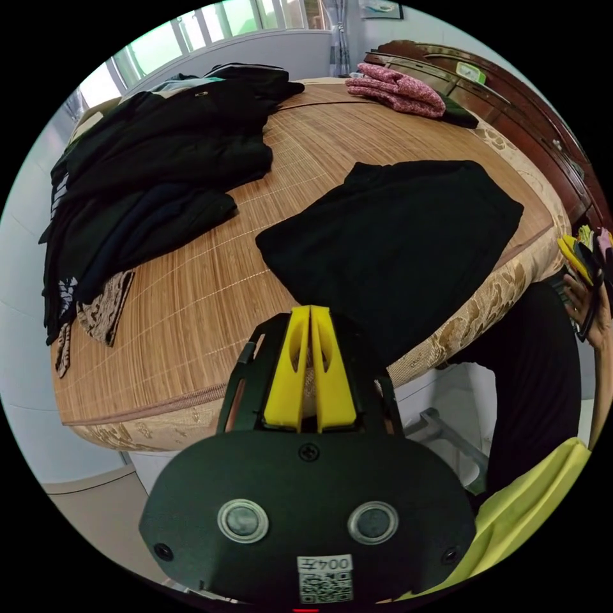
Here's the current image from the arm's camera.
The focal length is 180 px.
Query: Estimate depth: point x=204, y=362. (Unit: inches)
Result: 7.4 in.
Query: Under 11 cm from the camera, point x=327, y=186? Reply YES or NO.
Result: NO
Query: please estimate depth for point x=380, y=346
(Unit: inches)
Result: Close to 6.9 in.
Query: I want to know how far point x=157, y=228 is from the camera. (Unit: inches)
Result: 8.9 in from the camera.
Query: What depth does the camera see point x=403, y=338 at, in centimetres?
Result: Depth: 17.4 cm.
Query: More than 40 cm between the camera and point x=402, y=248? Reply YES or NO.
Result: NO
